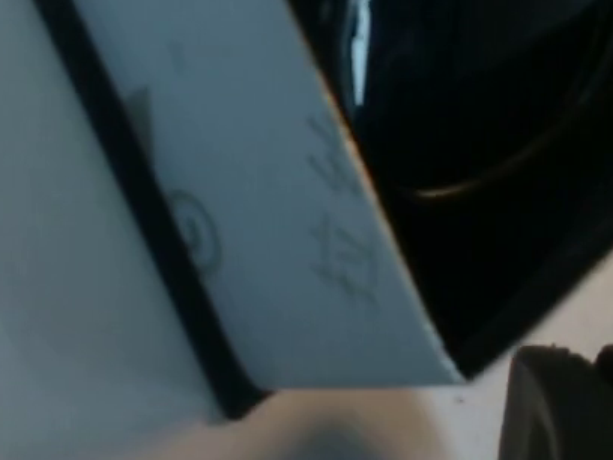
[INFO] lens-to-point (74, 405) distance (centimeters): 10.2
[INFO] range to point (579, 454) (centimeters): 8.7
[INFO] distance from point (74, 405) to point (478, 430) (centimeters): 6.8
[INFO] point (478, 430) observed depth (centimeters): 14.4
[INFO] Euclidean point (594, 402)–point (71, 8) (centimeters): 7.4
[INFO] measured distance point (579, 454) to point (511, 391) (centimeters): 2.9
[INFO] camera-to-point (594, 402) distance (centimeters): 9.8
